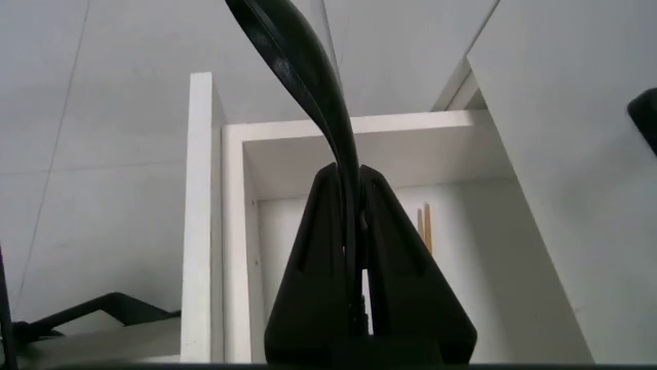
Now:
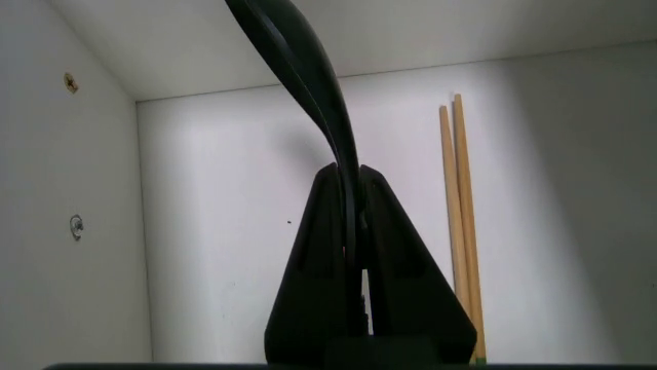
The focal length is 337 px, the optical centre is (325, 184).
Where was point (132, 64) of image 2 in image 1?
[268, 186]
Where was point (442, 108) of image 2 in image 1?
[419, 210]
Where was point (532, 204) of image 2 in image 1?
[465, 265]
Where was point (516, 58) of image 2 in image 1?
[462, 183]
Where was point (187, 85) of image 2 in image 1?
[287, 194]
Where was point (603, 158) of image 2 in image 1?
[507, 242]
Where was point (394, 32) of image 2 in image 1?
[393, 174]
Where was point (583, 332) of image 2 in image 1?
[489, 335]
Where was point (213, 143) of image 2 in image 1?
[298, 224]
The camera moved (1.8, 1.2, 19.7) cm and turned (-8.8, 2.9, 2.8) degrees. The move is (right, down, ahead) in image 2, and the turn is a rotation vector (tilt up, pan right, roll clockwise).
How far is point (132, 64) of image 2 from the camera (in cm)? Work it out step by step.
In image 1: (268, 186)
Lens distortion: small
With the camera's turn undone = (268, 186) rotated by (8.8, -2.9, -2.8) degrees = (248, 137)
Shift in x = 248 - 132 = 116 px
Pixels from centre = 248 - 325 = -77 px
Depth = (focal length * move right - pixels from centre * move ahead) / shift = (337 * 1.8 - (-77) * 19.7) / 116 = (606.6 - (-1516.9)) / 116 = 2123.5 / 116 = 18.3 cm
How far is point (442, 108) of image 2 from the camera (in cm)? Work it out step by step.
In image 1: (419, 210)
Lens distortion: small
With the camera's turn undone = (419, 210) rotated by (8.8, -2.9, -2.8) degrees = (401, 154)
Shift in y = 154 - 108 = 46 px
Pixels from centre = 154 - 184 = -30 px
Depth = (focal length * move down - pixels from centre * move ahead) / shift = (337 * 1.2 - (-30) * 19.7) / 46 = (404.4 - (-591)) / 46 = 995.4 / 46 = 21.6 cm
